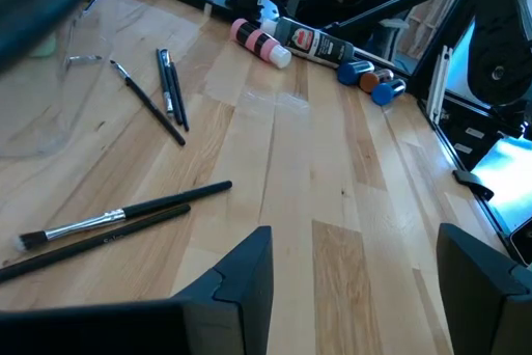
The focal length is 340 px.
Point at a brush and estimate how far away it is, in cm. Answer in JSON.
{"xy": [30, 240], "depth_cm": 17.2}
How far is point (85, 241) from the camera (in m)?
0.187
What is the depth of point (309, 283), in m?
0.230
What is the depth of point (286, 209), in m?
0.278
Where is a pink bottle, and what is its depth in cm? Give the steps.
Location: (247, 34)
Edges: (232, 25), (289, 62)
Apparent size = √((289 - 232)² + (62 - 25)²) = 68 px
True size ≈ 10.5 cm
Depth = focal length × true size / apparent size = 340 × 10.5 / 68 = 52.5 cm
